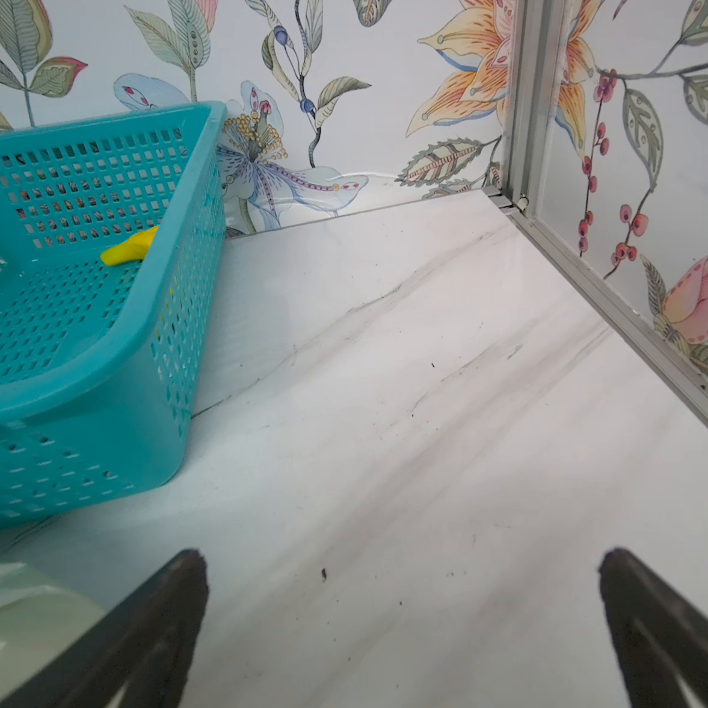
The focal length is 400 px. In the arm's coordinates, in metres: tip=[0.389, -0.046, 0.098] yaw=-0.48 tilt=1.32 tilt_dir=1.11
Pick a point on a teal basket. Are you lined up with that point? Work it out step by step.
Teal basket: at (18, 359)
Where the gripper would land if lowered straight down: (413, 673)
Offset right in the picture ≈ -0.286 m
Offset up in the picture ≈ 0.183 m
Picture right, in the arm's axes = (cos(yaw), sin(yaw)) = (cos(-0.48), sin(-0.48)) = (0.887, -0.462)
Picture up, in the arm's axes = (-sin(yaw), cos(yaw)) = (0.462, 0.887)
Move = offset right × picture right + offset up × picture up = -0.286 × (0.887, -0.462) + 0.183 × (0.462, 0.887) = (-0.169, 0.294) m
New position = tip + move = (0.389, -0.046) + (-0.169, 0.294) = (0.220, 0.248) m
Distance to move = √((-0.169)² + 0.294²) = 0.339 m
Lined up (within 0.02 m)? 0.339 ≥ 0.02, so no
